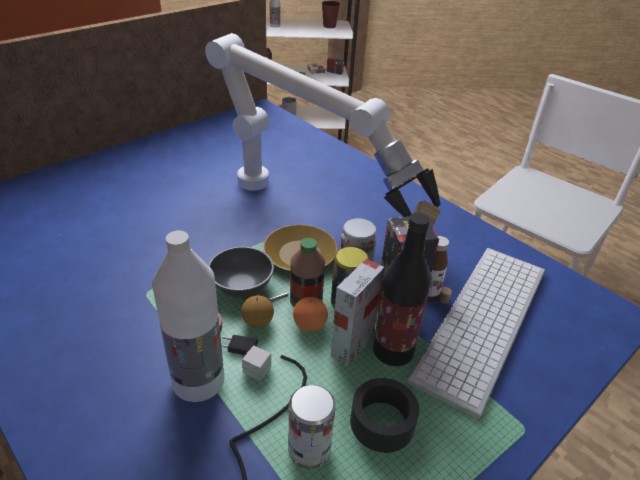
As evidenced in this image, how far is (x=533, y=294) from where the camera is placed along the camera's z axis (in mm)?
1112

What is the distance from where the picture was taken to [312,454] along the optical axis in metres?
0.78

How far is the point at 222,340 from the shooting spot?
1.00 meters

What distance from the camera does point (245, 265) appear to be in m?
1.14

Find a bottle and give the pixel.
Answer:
(189, 320)

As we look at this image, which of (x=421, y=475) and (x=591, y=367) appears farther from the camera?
(x=591, y=367)

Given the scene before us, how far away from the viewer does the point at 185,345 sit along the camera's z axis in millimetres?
804

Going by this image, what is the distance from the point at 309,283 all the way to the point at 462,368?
313 millimetres

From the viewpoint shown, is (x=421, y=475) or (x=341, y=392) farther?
(x=341, y=392)

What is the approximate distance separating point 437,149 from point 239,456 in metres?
2.75

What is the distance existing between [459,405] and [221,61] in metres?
0.87

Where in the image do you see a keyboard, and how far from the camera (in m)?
[478,333], 1.016 m

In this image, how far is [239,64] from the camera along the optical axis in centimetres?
120.9

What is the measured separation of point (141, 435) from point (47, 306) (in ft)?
1.20

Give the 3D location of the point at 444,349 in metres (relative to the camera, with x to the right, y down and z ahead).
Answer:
(0.226, 0.199, 0.982)

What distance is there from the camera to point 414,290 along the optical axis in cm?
85.2

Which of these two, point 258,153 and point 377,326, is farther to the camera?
point 258,153

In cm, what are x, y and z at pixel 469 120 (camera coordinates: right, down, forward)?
(100.0, -79.9, 362.1)

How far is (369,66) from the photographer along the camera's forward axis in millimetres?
3895
